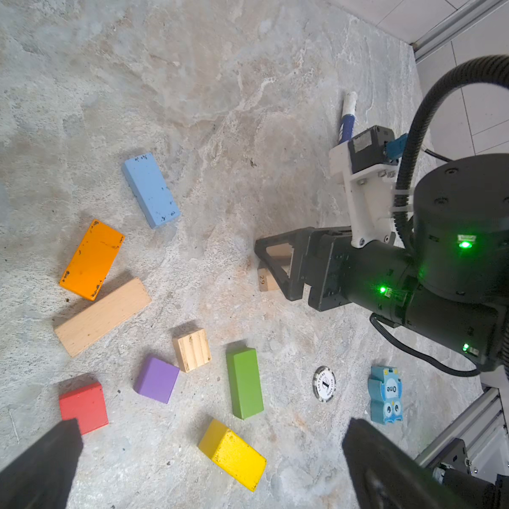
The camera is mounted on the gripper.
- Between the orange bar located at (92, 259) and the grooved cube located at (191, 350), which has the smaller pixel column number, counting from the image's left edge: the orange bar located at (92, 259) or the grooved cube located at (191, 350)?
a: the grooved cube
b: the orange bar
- b
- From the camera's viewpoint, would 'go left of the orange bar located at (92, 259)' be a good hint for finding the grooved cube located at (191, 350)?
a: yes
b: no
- b
